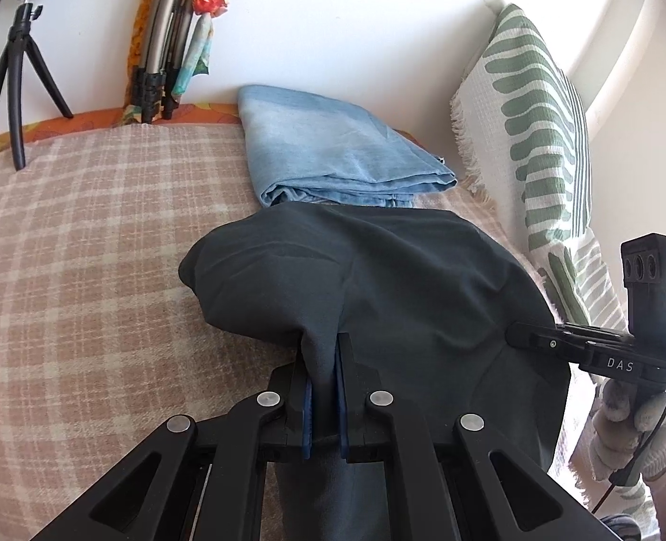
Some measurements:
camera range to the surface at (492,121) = 44.5 cm
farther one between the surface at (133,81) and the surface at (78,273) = the surface at (133,81)
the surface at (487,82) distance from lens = 41.8 cm
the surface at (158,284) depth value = 17.7 cm
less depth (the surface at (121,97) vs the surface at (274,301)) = the surface at (274,301)
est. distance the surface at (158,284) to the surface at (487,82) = 61.2 cm
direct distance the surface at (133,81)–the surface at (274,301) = 37.0 cm
